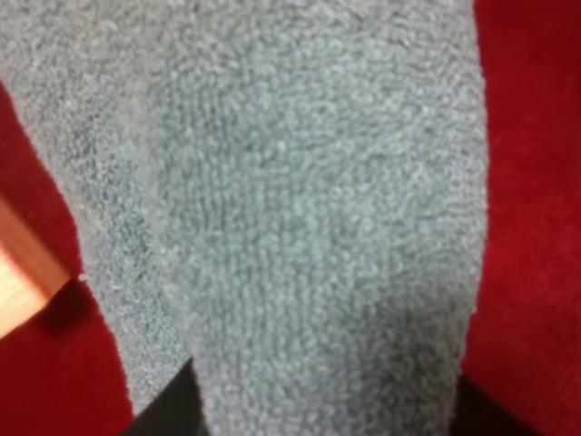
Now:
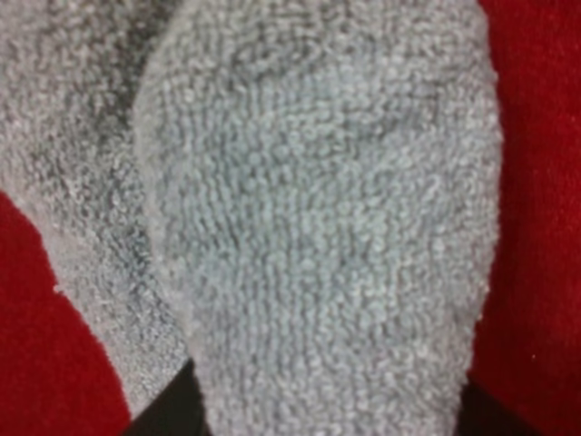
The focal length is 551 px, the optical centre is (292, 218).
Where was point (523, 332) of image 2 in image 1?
[500, 297]
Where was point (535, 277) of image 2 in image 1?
[521, 266]
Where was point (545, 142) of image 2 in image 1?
[561, 188]
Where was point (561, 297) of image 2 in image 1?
[530, 283]
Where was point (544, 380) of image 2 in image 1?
[500, 329]
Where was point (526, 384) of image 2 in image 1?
[489, 329]
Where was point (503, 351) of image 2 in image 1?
[484, 304]
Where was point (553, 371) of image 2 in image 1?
[507, 326]
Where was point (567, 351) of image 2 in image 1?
[520, 317]
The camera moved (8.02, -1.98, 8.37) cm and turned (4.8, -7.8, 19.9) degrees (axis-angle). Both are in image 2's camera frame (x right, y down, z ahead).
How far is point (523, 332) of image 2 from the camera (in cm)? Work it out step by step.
In image 1: (500, 297)
Lens distortion: small
Corrected for the turn = (500, 297) rotated by (-4.8, 7.8, -19.9) degrees = (617, 255)
Shift in x = 617 − 523 = 94 px
Pixels from centre = 617 − 292 = 325 px
Depth = (focal length × move right − pixels from centre × move ahead) / shift = (551 × 8.02 − 325 × 8.37) / 94 = (4419.02 − 2720.25) / 94 = 1698.77 / 94 = 18.1 cm
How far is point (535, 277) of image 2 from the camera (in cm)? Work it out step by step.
In image 1: (521, 266)
Lens distortion: small
Corrected for the turn = (521, 266) rotated by (-4.8, 7.8, -19.9) degrees = (626, 216)
Shift in x = 626 − 535 = 91 px
Pixels from centre = 626 − 292 = 334 px
Depth = (focal length × move right − pixels from centre × move ahead) / shift = (551 × 8.02 − 334 × 8.37) / 91 = (4419.02 − 2795.58) / 91 = 1623.44 / 91 = 17.8 cm
